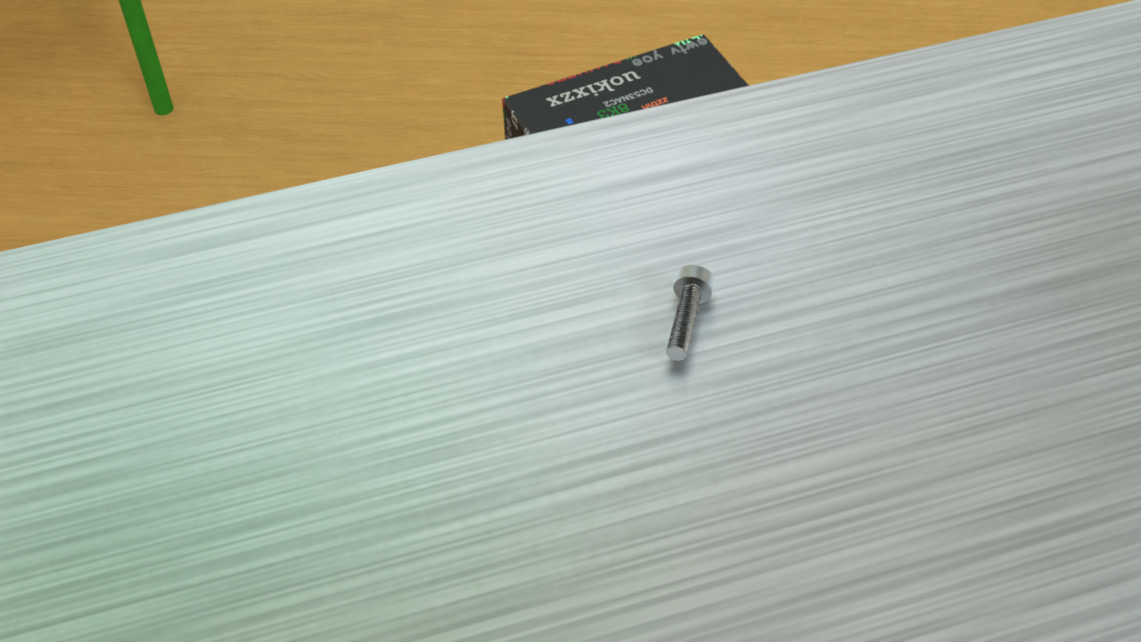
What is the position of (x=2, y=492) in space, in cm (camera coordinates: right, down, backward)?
(-10.0, 3.0, -24.4)

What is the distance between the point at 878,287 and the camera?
271 millimetres

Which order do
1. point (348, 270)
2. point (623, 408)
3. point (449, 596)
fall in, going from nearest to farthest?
point (449, 596) → point (623, 408) → point (348, 270)

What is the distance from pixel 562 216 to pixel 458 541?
0.08 metres

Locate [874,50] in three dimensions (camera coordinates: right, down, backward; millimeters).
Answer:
(453, -404, -2065)

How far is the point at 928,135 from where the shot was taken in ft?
0.98

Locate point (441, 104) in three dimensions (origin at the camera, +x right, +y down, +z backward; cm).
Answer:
(-18.7, -31.3, -200.6)

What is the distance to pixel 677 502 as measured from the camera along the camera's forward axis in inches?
9.40

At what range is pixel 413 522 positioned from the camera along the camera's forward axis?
0.24 m

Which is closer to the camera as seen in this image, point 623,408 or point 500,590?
point 500,590

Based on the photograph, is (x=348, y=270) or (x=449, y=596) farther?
(x=348, y=270)

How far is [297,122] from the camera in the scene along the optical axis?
6.519 ft

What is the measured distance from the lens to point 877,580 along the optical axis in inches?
8.97

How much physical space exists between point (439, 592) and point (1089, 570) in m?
0.11

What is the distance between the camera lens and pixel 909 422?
0.25m

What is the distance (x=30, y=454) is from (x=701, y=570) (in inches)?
4.79

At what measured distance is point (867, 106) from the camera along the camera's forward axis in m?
0.31

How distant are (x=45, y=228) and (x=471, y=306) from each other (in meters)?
1.73

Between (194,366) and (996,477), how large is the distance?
14.8 centimetres

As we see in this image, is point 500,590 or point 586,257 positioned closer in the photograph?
point 500,590

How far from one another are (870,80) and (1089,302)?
0.247ft

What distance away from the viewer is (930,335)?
0.860 feet

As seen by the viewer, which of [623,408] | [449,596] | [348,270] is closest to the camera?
[449,596]
